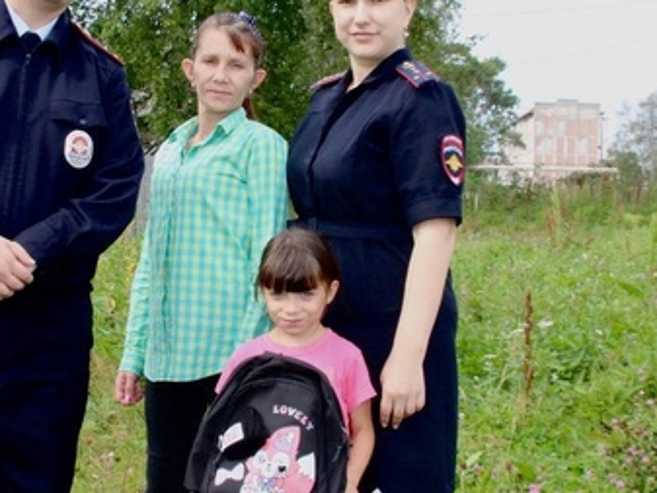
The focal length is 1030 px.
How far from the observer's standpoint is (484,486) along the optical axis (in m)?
4.19

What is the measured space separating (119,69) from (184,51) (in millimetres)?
16653

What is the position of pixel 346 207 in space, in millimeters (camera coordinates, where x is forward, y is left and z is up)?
(2520, -41, 95)

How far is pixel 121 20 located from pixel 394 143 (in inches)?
685

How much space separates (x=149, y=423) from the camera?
295 centimetres

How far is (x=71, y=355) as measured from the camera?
258cm

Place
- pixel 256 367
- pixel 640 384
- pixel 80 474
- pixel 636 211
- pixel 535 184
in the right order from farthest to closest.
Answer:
pixel 535 184 > pixel 636 211 > pixel 640 384 > pixel 80 474 > pixel 256 367

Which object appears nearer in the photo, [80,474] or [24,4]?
[24,4]

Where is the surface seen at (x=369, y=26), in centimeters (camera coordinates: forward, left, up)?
(251, -10, 54)

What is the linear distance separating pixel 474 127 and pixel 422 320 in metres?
49.4

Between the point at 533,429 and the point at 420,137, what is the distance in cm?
273

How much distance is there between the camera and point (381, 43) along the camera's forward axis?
99.1 inches

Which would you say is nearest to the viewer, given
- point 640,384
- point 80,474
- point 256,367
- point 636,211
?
point 256,367

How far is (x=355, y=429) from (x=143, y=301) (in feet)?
2.95

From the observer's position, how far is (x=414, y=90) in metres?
2.44

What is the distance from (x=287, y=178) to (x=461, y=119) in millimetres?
524

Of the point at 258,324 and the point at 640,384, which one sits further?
the point at 640,384

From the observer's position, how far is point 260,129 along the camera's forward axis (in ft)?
9.49

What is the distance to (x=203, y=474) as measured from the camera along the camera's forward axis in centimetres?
245

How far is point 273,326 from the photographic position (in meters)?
2.80

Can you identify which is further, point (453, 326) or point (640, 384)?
point (640, 384)

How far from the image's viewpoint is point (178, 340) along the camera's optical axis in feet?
9.31

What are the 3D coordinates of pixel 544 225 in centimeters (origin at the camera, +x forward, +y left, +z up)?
(1167, -237, 24)
